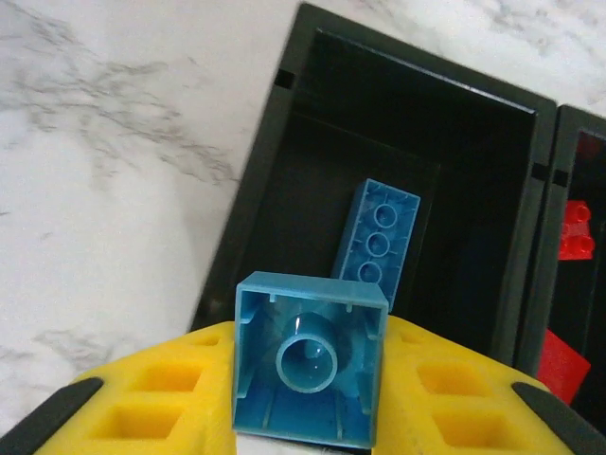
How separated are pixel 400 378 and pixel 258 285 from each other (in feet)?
0.111

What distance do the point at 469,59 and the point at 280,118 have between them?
0.178 m

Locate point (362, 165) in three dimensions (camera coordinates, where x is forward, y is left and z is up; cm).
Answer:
(22.3, -3.6, 3.6)

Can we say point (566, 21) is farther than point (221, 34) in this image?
Yes

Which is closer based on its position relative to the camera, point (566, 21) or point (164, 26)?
point (164, 26)

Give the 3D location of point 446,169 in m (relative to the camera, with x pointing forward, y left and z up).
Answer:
(0.225, -0.088, 0.034)

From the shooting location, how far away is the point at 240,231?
0.131 metres

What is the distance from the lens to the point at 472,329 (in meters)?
0.156

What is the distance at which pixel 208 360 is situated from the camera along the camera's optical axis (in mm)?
71

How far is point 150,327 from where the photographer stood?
196 mm

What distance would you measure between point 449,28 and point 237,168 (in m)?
0.173

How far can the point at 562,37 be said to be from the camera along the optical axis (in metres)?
0.263

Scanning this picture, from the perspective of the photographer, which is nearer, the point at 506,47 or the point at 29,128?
the point at 29,128

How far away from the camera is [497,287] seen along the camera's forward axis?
148 mm

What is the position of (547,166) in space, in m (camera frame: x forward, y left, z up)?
(0.155, -0.104, 0.025)

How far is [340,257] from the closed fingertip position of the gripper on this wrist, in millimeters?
105

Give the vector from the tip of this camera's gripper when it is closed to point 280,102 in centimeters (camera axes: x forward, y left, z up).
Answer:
(4.4, 0.9, 7.6)

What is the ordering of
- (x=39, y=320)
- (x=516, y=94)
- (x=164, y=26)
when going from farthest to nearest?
(x=164, y=26), (x=39, y=320), (x=516, y=94)

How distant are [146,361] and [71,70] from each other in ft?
0.660

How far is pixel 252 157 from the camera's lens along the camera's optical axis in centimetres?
13.5

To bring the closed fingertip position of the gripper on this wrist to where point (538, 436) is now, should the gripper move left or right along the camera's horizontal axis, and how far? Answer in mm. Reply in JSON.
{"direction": "right", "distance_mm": 32}

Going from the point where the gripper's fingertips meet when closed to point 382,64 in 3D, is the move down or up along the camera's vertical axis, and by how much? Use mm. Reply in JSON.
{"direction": "up", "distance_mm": 97}

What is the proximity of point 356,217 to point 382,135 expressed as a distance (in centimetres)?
5.6

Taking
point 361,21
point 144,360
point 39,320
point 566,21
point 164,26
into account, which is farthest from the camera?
point 566,21

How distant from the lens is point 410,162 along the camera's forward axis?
0.228 metres

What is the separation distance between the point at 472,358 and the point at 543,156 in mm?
121

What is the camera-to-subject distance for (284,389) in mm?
89
